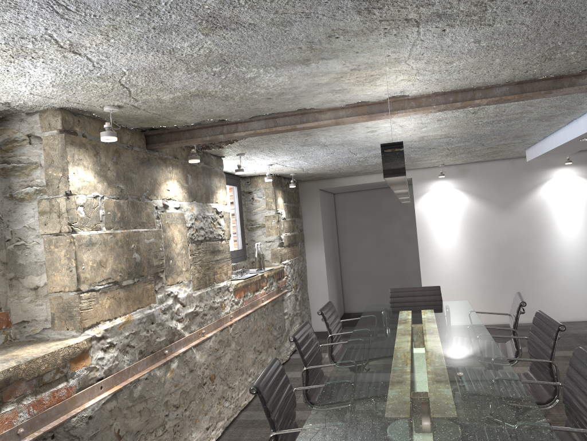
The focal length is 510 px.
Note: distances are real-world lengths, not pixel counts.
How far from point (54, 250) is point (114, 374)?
2.23 feet

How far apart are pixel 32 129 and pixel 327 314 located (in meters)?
2.53

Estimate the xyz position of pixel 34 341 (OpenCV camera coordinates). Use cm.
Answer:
(-121, 57, 238)

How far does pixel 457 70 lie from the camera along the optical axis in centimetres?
235

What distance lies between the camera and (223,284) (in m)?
4.10

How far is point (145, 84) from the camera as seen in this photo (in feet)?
7.03

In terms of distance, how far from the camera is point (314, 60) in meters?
2.03

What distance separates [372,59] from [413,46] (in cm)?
18

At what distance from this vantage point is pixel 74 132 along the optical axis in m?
2.44

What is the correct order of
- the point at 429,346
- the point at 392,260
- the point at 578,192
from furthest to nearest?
the point at 392,260, the point at 578,192, the point at 429,346

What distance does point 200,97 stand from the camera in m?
2.43

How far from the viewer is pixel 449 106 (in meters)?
2.71

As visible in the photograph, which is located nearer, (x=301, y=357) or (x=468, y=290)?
(x=301, y=357)

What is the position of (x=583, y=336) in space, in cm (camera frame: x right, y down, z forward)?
(324, 130, 569)

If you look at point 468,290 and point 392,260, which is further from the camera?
point 392,260

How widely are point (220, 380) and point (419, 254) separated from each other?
12.7 feet

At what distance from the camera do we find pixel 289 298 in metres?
6.14

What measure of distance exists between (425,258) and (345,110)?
4.42 meters

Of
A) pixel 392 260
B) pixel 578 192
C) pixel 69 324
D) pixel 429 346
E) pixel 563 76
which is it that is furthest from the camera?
pixel 392 260

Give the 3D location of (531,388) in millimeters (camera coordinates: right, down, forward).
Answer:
(1409, 992, 3008)

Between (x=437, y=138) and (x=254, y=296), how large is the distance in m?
2.19

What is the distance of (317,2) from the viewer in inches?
59.3

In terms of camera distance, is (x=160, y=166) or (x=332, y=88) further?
(x=160, y=166)
